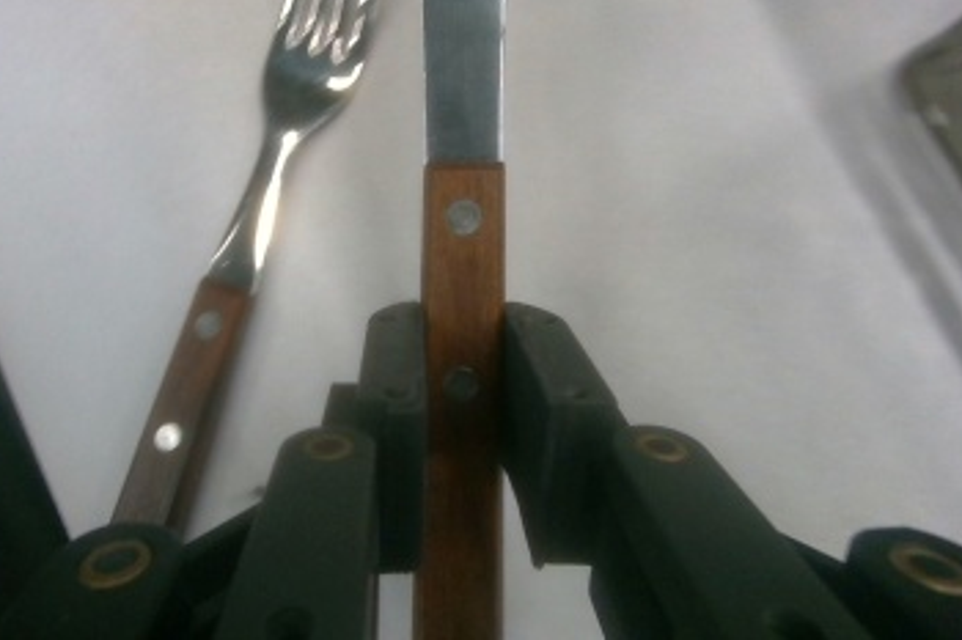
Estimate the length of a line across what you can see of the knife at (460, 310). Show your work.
Actual span ≈ 1.1 cm
Edges: (424, 310), (501, 310)
Apparent span = 501 − 424 = 77 px
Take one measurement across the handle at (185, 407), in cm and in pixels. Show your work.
Actual span ≈ 1.2 cm
Edges: (157, 397), (207, 415)
Apparent span = √((207 − 157)² + (415 − 397)²) = 53 px
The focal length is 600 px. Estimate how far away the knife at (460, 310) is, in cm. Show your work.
Distance = focal length × actual span ÷ apparent span = 600 × 1.1 ÷ 77 = 8.6 cm
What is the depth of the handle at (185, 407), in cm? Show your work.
Distance = focal length × actual span ÷ apparent span = 600 × 1.2 ÷ 53 = 13.6 cm
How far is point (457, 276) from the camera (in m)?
0.086
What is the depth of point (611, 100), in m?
0.156
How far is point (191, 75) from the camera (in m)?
0.156
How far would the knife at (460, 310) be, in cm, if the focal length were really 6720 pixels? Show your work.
Distance = focal length × actual span ÷ apparent span = 6720 × 1.1 ÷ 77 = 96.0 cm
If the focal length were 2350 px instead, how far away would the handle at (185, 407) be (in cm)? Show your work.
Distance = focal length × actual span ÷ apparent span = 2350 × 1.2 ÷ 53 = 53.2 cm
